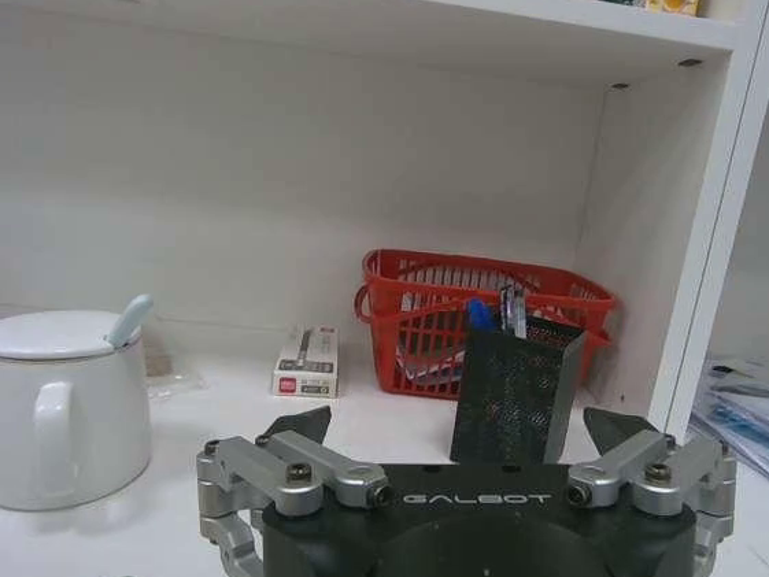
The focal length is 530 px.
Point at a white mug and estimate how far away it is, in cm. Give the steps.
Position in the image: (74, 407)
Edge pixels: (75, 311), (75, 503)
Span in the image = 503 - 311 = 192 px
Physical span ≈ 11.2 cm
Distance = focal length * physical span / span in the image = 530 * 11.2 / 192 = 30.9 cm
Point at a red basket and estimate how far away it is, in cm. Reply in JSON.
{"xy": [418, 291], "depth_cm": 45.8}
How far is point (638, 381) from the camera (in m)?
0.467
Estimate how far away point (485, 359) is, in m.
0.374
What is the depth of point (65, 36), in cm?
54.2
